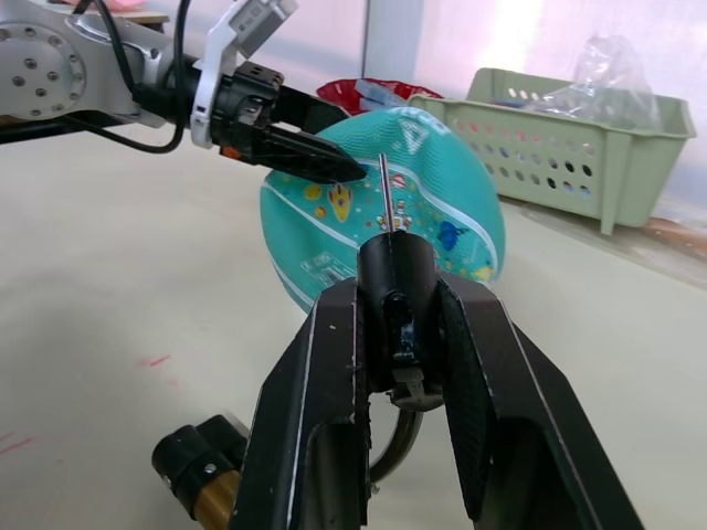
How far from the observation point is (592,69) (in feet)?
1.602

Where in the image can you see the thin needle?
(383, 188)

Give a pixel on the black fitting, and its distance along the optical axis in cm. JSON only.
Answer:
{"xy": [393, 266], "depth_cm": 8.2}

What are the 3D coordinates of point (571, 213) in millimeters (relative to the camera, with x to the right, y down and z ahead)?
(253, -56, 501)

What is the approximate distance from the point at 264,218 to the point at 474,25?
0.684 meters

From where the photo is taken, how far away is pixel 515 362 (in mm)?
64

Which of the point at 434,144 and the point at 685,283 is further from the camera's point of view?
the point at 685,283

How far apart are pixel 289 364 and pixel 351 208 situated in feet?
0.770

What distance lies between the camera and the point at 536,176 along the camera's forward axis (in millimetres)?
483

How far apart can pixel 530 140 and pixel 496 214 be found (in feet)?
0.827

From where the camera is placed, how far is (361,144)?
0.293 m

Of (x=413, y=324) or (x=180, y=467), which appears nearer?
(x=413, y=324)

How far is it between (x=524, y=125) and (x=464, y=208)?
26.7 cm

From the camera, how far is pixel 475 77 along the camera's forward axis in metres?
0.683

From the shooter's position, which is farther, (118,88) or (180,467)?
(118,88)

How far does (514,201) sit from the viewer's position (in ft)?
1.724

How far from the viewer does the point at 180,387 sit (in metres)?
0.283

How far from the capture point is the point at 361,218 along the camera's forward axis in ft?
0.966

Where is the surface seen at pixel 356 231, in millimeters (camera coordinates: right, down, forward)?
(0, -20, 293)
